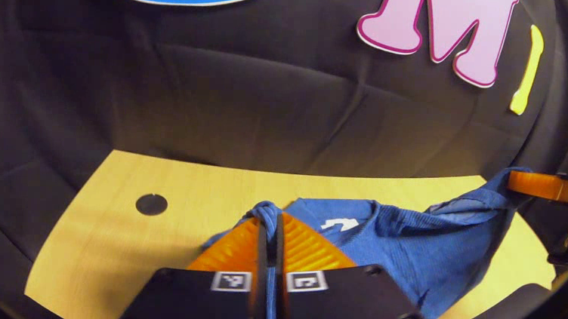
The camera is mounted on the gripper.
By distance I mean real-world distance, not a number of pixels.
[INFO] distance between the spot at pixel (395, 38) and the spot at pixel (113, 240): 0.551 meters
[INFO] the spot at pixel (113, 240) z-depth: 0.284 meters
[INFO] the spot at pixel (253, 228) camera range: 0.128 meters
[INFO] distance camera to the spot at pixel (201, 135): 0.419 meters
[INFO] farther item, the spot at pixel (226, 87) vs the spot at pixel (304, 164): the spot at pixel (304, 164)
